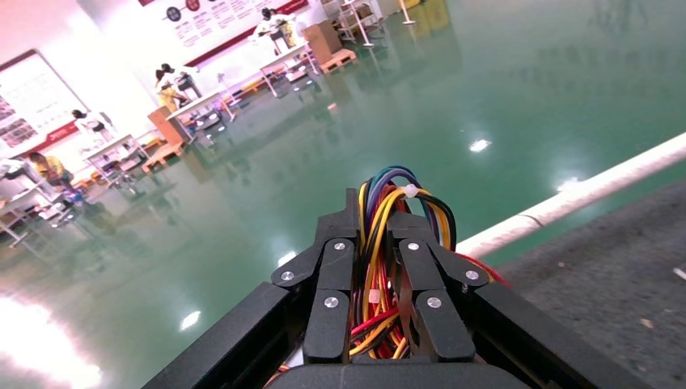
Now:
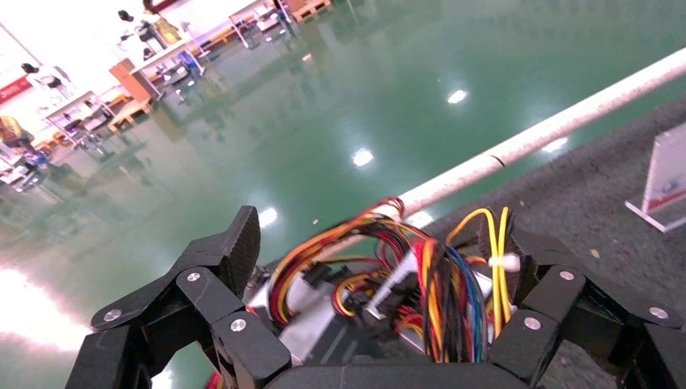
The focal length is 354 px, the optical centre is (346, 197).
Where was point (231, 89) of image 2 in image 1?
[259, 135]
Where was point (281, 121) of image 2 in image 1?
[306, 167]
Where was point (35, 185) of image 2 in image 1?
[70, 222]
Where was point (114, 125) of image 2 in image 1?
[147, 166]
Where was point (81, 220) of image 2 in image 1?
[108, 257]
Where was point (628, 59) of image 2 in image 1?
[656, 112]
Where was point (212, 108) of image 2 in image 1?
[239, 152]
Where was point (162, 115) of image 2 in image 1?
[192, 158]
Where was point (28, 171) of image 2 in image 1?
[65, 208]
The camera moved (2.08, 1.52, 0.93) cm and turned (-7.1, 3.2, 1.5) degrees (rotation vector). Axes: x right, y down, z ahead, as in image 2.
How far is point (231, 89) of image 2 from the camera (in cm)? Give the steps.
In image 1: (259, 135)
Lens distortion: small
Corrected for the turn = (259, 135) rotated by (7.1, -3.2, -1.5) degrees = (232, 90)
Disparity in x = 232 − 231 = 1 px, too small to triangulate
Depth by eye ≈ 519.5 cm
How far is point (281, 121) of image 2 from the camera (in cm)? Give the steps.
In image 1: (306, 167)
Lens distortion: small
Corrected for the turn = (306, 167) rotated by (7.1, -3.2, -1.5) degrees = (283, 123)
Disparity in x = 283 − 281 = 2 px, too small to triangulate
Depth by eye ≈ 334.8 cm
